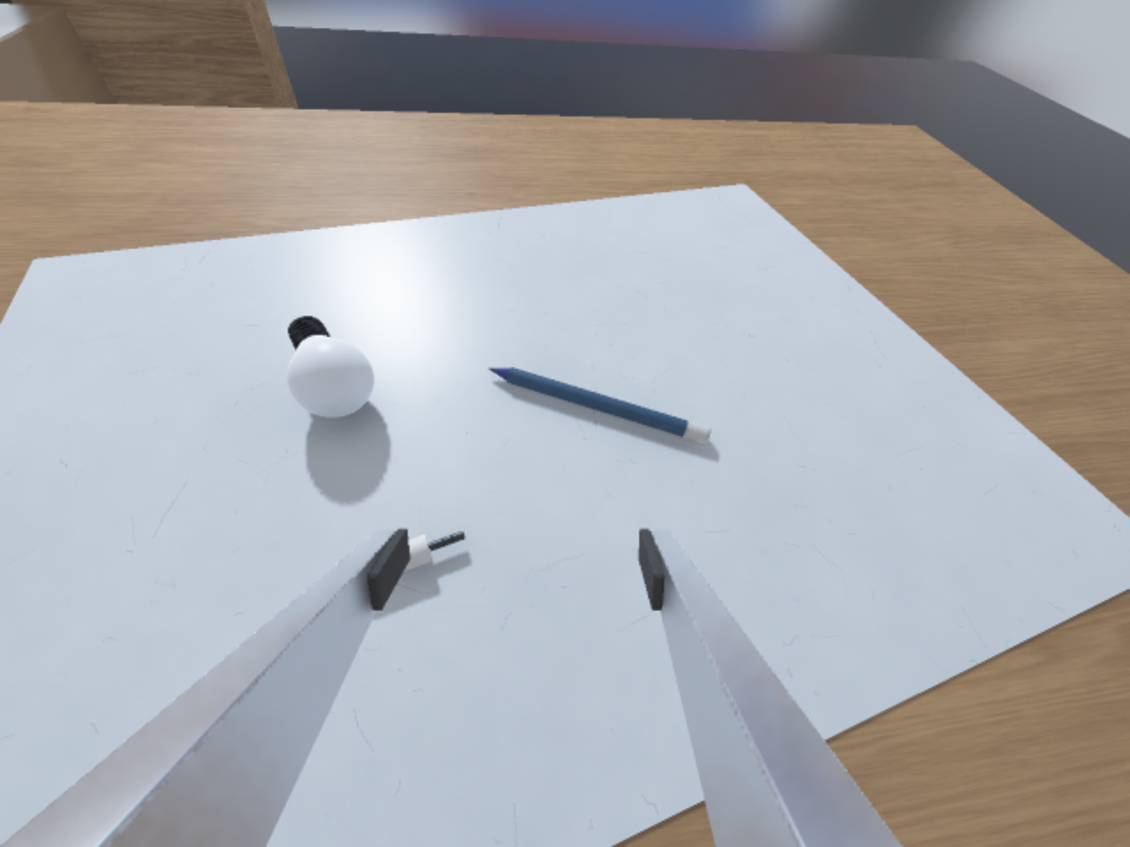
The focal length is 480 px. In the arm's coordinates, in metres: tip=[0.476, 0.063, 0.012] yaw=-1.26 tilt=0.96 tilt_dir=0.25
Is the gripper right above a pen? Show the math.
Pen: pixel (604, 404)
Where the gripper would land, going straight down: (522, 626)
Error right in the image ≈ 0.035 m
Error up in the image ≈ 0.101 m
Image right, in the arm's axes = (cos(yaw), sin(yaw)) = (cos(-1.26), sin(-1.26)) = (0.306, -0.952)
Image up, in the arm's axes = (-sin(yaw), cos(yaw)) = (0.952, 0.306)
Move = error right * image right + error up * image up = 0.035 * (0.306, -0.952) + 0.101 * (0.952, 0.306) = (0.107, -0.002) m
Goal = tip + move = (0.476, 0.063) + (0.107, -0.002) = (0.583, 0.061) m
Length of the move = sqrt(0.107^2 + (-0.002)^2) = 0.107 m
Lined up (within 0.02 m)? 0.107 >= 0.02, so no
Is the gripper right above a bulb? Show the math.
Bulb: pixel (327, 371)
Where the gripper would land, going straight down: (522, 626)
Error right in the image ≈ -0.085 m
Error up in the image ≈ 0.091 m
Image right, in the arm's axes = (cos(yaw), sin(yaw)) = (cos(-1.26), sin(-1.26)) = (0.306, -0.952)
Image up, in the arm's axes = (-sin(yaw), cos(yaw)) = (0.952, 0.306)
Move = error right * image right + error up * image up = -0.085 * (0.306, -0.952) + 0.091 * (0.952, 0.306) = (0.061, 0.109) m
Goal = tip + move = (0.476, 0.063) + (0.061, 0.109) = (0.537, 0.172) m
Length of the move = sqrt(0.061^2 + 0.109^2) = 0.125 m
Lined up (within 0.02 m)? 0.125 >= 0.02, so no
